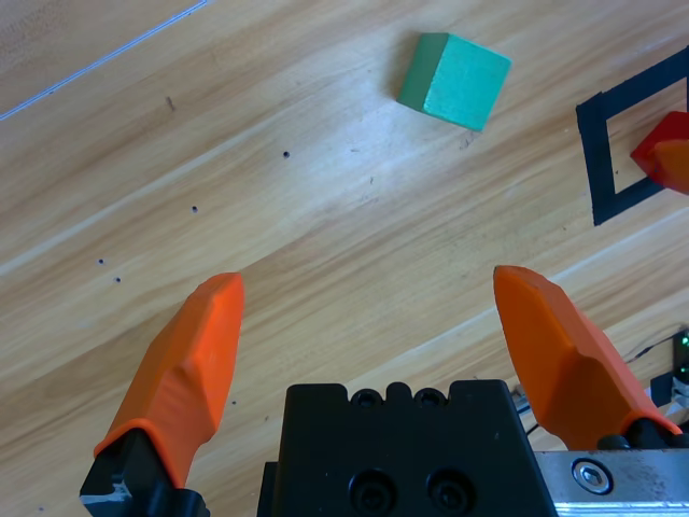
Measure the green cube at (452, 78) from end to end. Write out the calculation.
True size ≈ 5.3 cm
Opposite edges: (411, 63), (497, 96)
Apparent size = √((497 − 411)² + (96 − 63)²) = 92 px
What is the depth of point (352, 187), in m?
0.28
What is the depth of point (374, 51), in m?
0.24
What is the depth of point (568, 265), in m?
0.35
